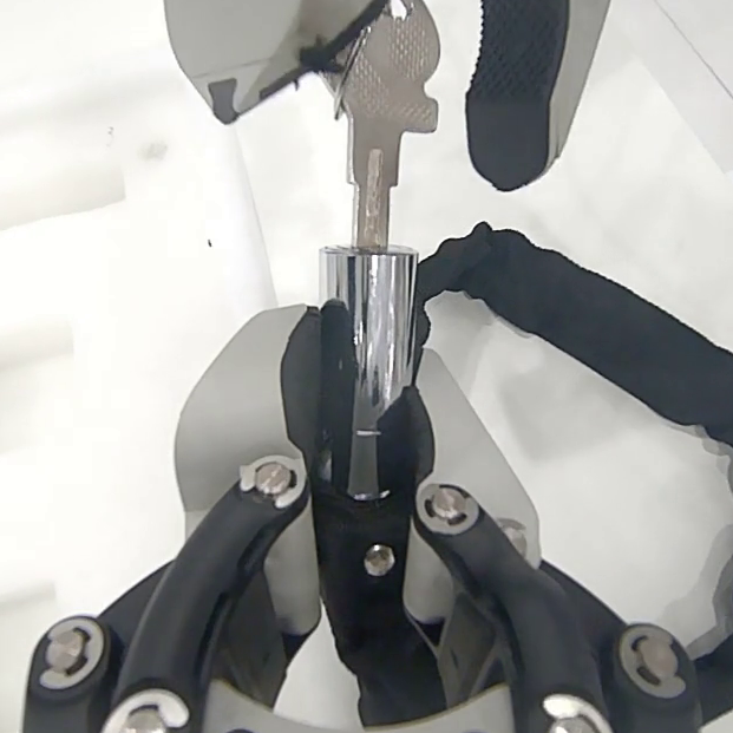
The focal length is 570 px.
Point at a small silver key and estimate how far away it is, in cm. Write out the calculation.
Position in the image: (380, 93)
Edges: (339, 112), (437, 116)
Apparent span = sqrt((437 - 339)**2 + (116 - 112)**2) = 98 px
Actual span ~ 1.8 cm
Depth = focal length * actual span / apparent span = 570 * 1.8 / 98 = 10.5 cm
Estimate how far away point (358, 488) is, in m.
0.105
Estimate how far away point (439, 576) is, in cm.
7.7
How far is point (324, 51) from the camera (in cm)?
7.9
